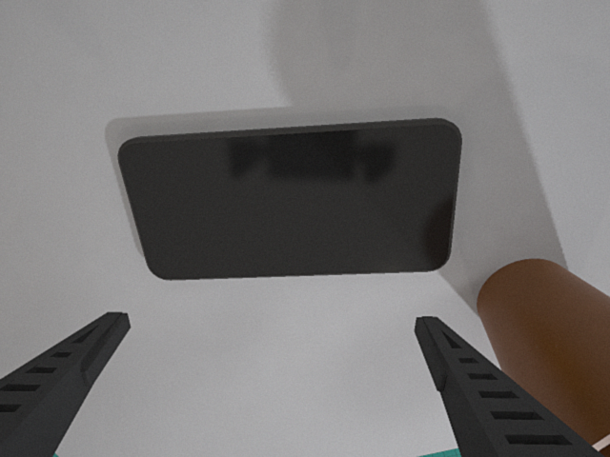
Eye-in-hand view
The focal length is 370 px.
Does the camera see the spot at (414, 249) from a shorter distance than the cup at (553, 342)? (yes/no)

no

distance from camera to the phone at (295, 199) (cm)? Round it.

It's about 18 cm away.

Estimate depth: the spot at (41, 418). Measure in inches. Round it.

The depth is 3 in.

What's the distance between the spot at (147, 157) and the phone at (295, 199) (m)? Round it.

It comes to 0.07 m.

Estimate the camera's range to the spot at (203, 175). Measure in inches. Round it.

I'd say 7 in.

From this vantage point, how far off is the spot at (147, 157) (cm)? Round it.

17 cm from the camera.

